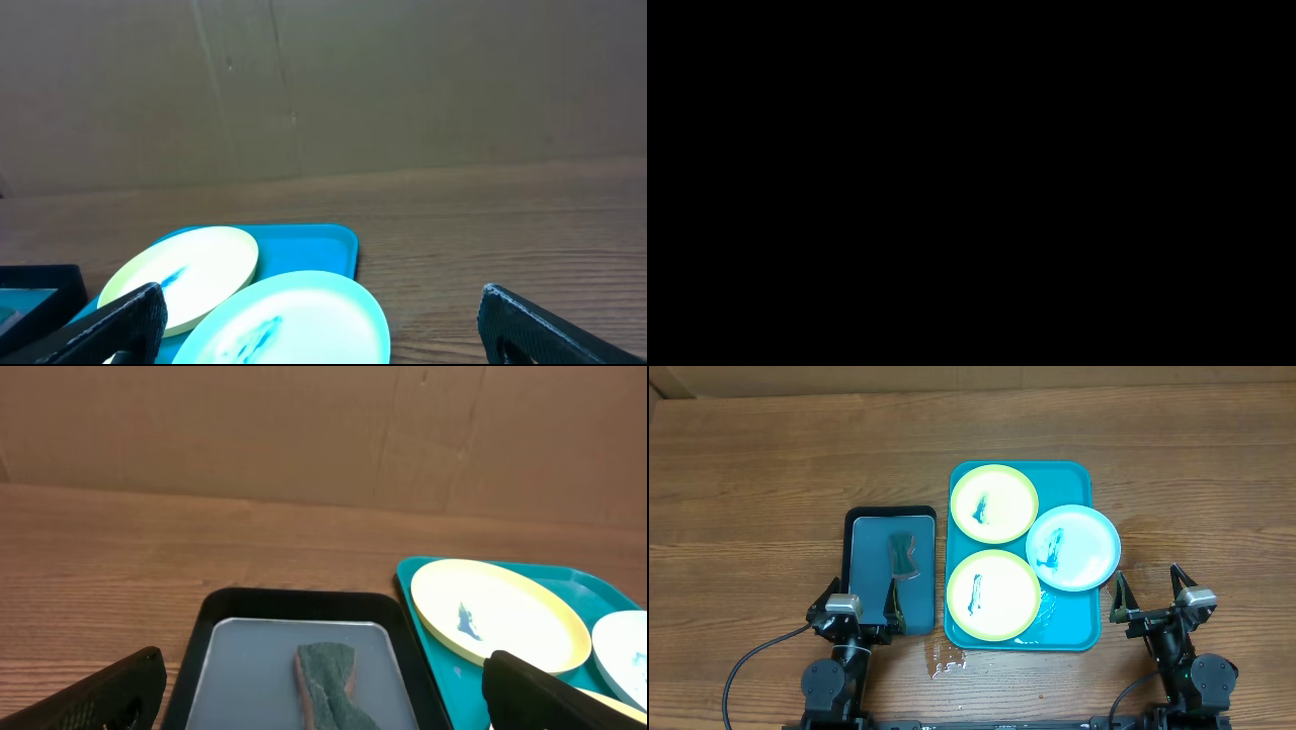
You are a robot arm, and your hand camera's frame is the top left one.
Question: My fingers need to get to the light blue plate @ [293, 324]. Left or right, up or down, forward or back, by how much each? Measure in millimeters.
Answer: 26 mm left; 180 mm down; 153 mm forward.

